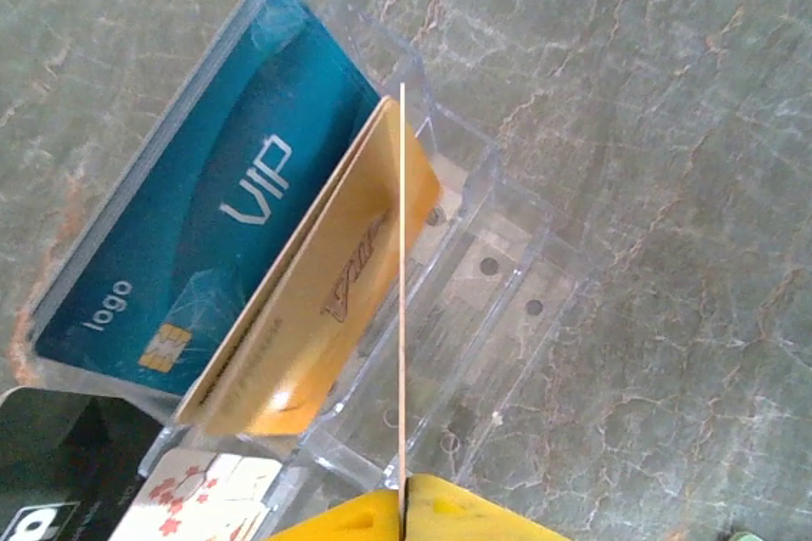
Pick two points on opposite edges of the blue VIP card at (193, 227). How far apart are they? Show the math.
Physical size ≈ 8.7 cm
Endpoints: (97, 372), (326, 30)
Apparent size = √((326 − 97)² + (372 − 30)²) = 412 px
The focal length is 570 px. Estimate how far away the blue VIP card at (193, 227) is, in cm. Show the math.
Depth = focal length × physical size ÷ apparent size = 570 × 8.7 ÷ 412 = 12.0 cm
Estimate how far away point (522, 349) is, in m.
0.218
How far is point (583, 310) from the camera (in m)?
0.219
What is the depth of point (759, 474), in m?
0.216
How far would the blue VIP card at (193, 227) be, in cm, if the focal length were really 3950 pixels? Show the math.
Depth = focal length × physical size ÷ apparent size = 3950 × 8.7 ÷ 412 = 83.4 cm
